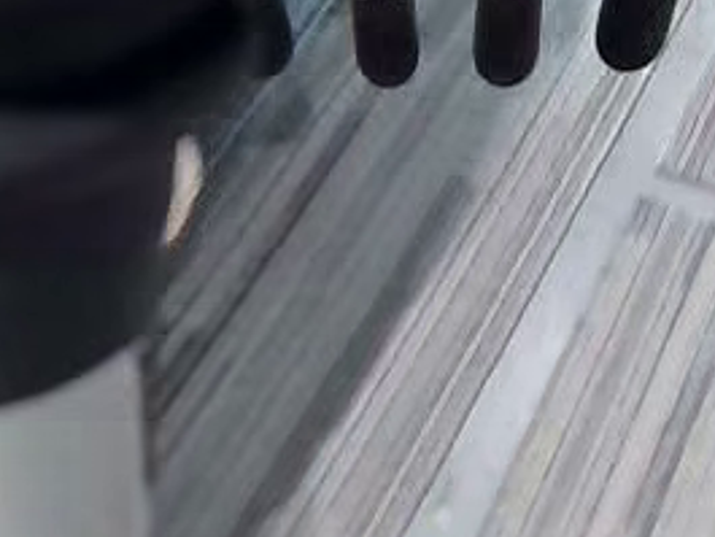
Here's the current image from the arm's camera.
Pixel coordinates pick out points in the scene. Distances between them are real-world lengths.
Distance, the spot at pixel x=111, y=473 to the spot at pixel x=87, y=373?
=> 2.1 cm
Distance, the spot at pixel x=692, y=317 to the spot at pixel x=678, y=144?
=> 14.1 cm
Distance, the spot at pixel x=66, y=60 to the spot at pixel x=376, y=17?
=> 12.1 cm
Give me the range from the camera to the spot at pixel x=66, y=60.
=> 6.7 cm
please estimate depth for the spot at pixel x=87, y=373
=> 8.7 cm
